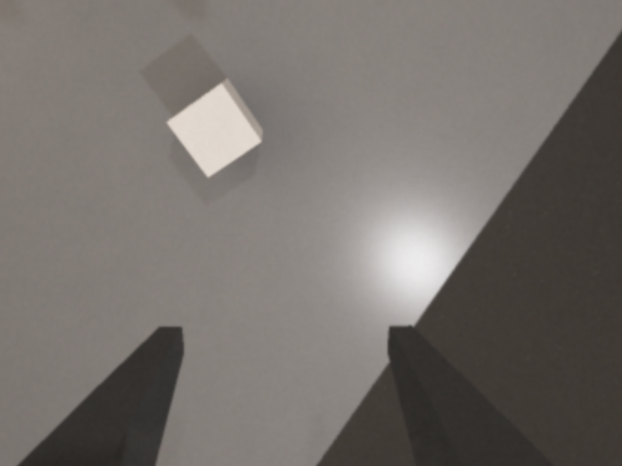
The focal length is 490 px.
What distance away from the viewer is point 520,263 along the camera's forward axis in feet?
4.092

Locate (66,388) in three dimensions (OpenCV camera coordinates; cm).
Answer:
(-16.7, 10.6, 33.0)

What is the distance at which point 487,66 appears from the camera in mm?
272

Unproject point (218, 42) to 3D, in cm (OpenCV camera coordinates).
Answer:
(-4.9, -10.0, 25.7)

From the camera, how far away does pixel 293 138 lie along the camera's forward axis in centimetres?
27.9

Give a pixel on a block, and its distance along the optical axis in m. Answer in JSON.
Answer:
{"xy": [217, 128], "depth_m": 0.241}

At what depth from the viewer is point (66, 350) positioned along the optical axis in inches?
12.56

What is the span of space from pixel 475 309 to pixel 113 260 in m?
1.148

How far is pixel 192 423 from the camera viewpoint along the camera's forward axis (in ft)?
1.143

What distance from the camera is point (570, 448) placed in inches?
58.94

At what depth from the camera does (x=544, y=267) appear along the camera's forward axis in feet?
4.124

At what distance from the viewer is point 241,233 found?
298mm
